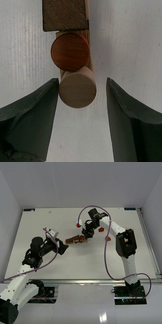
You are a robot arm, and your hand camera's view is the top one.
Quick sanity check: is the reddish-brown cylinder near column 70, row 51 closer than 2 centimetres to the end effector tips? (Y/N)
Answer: N
